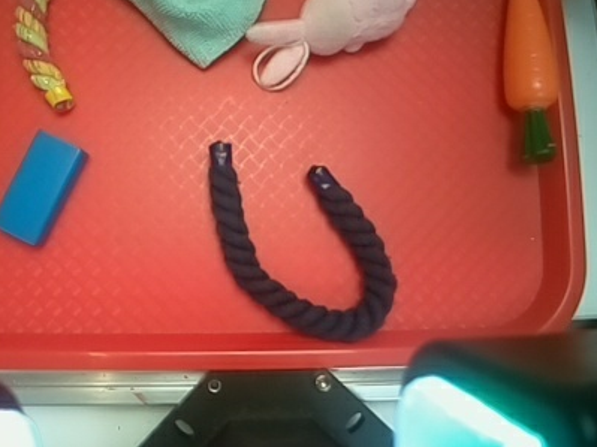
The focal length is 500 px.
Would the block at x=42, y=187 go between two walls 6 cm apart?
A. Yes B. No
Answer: A
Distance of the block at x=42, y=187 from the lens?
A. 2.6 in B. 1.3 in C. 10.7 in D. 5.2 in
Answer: C
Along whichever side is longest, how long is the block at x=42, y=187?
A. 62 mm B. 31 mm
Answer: A
